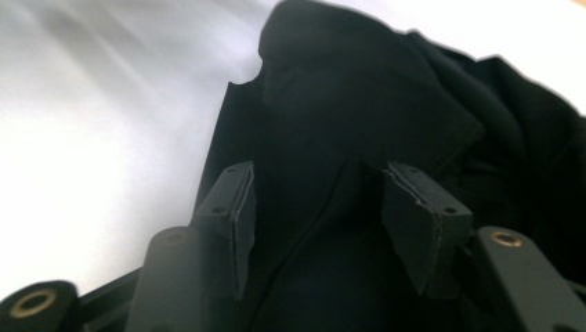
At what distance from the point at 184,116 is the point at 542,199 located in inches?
7.23

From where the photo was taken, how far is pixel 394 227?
3.73 inches

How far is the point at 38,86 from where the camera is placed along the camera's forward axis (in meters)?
0.173

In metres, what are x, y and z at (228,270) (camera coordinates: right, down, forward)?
(-0.015, 0.025, 0.071)

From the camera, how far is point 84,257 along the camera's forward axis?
12.5 centimetres

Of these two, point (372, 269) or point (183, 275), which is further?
point (372, 269)

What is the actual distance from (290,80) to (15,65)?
0.551 ft

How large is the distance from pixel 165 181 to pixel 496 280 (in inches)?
5.36

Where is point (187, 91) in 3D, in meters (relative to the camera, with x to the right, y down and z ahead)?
(-0.063, -0.045, 0.181)

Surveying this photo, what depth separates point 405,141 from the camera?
0.136 meters

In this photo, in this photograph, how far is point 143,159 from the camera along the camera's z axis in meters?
0.153

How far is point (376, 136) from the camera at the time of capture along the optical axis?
0.140 meters

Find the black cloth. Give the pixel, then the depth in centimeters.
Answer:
(360, 89), 15.6 centimeters

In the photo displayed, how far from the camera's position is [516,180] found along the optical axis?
0.141 meters

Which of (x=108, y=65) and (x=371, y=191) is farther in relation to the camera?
(x=108, y=65)

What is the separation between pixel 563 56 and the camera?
0.230 m

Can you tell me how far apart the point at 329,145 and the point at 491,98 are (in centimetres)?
8.7

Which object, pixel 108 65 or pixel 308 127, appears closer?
pixel 308 127
